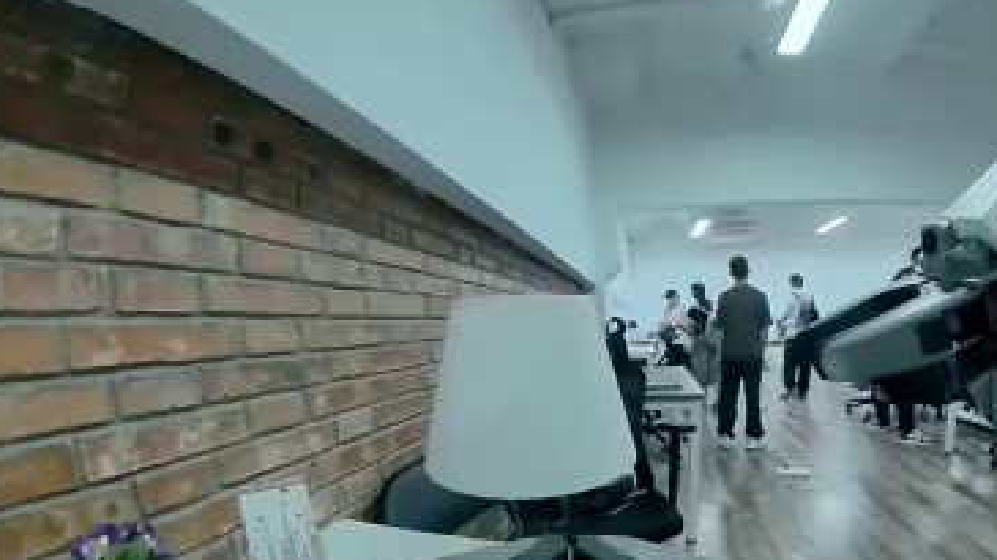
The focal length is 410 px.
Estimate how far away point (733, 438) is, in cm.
346.6
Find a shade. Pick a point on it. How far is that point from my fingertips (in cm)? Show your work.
Where the fingertips would meet: at (584, 528), depth ≈ 11.0 cm
Shade: at (531, 413), depth ≈ 33.7 cm
Forward = object depth - fingertip depth = 33.7 - 11.0 = 22.7 cm
Right of the fingertips ≈ -2.9 cm
Down from the fingertips ≈ 0.9 cm
Distance = sqrt(forward^2 + right^2 + down^2) = sqrt(22.7^2 + (-2.9)^2 + 0.9^2) = 22.9 cm
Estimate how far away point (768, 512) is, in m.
2.080
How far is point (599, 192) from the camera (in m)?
3.496
